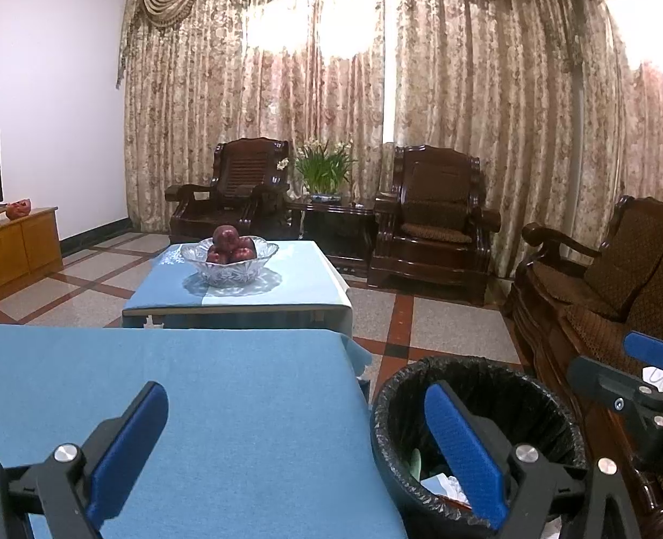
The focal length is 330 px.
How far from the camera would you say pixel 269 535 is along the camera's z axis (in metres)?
0.255

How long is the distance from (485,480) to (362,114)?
9.531ft

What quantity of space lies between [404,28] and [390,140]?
42.65 inches

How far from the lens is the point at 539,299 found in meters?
1.378

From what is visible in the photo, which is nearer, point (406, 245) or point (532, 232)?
point (532, 232)

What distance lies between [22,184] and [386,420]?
11.357 feet

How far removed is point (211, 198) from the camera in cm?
279.8

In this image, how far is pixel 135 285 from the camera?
2040mm

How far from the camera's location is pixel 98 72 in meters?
2.592

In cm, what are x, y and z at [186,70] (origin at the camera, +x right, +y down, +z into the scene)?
(-147.0, -218.1, 284.3)

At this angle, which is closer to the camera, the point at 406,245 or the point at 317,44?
the point at 406,245

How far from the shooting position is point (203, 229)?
240.7cm

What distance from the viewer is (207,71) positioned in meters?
2.802

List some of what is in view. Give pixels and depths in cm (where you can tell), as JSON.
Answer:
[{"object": "tabletop", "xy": [134, 385]}, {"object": "bin", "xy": [511, 391], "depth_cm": 49.7}]

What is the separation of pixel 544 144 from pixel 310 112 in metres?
2.069

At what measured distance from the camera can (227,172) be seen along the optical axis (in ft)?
9.395

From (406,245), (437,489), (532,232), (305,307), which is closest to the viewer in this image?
(437,489)

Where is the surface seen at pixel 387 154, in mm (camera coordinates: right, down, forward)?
(491, -977, 2679)
